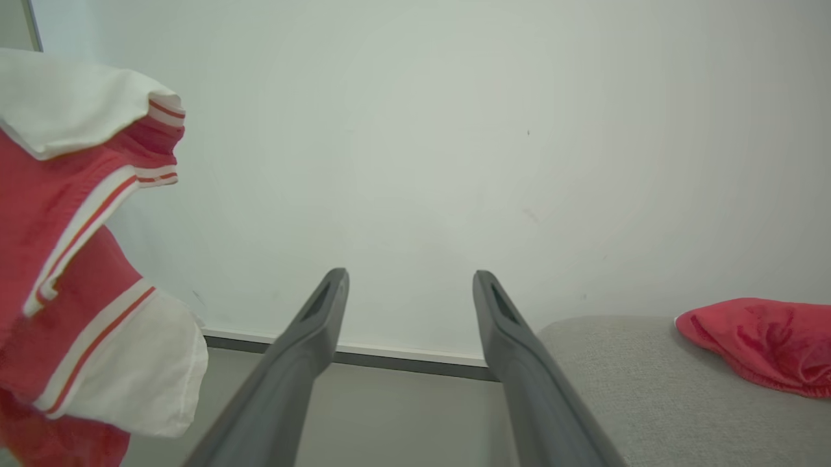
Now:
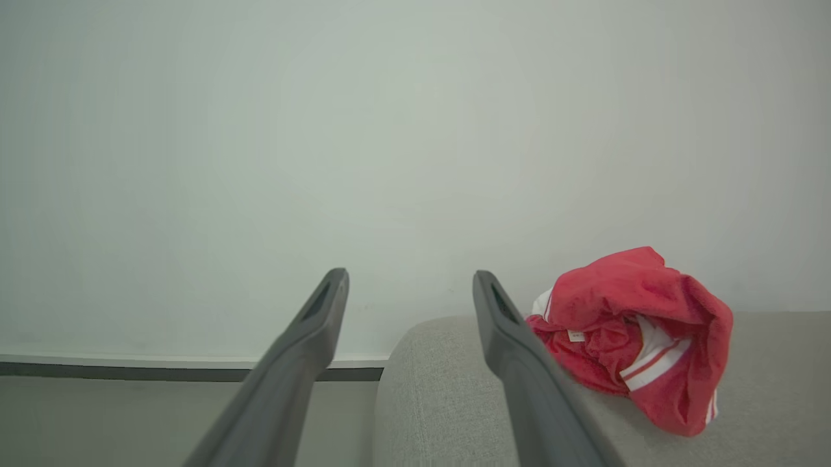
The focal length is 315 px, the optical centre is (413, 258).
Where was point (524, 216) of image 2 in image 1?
[664, 221]
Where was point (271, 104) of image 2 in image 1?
[422, 132]
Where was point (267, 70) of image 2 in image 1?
[421, 104]
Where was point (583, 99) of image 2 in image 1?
[730, 97]
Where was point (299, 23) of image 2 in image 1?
[448, 62]
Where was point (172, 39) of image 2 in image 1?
[350, 88]
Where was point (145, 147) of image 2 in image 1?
[326, 173]
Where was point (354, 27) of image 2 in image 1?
[494, 59]
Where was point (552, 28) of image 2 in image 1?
[691, 31]
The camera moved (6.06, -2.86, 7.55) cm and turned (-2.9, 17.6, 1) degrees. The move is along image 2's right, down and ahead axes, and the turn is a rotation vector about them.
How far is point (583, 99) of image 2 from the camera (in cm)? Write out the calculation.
Same point in image 1: (730, 97)
Lens distortion: too large to triangulate
Depth by eye ≈ 56.4 cm
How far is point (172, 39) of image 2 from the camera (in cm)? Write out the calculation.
Same point in image 1: (350, 88)
Lens distortion: too large to triangulate
Depth by eye ≈ 47.1 cm
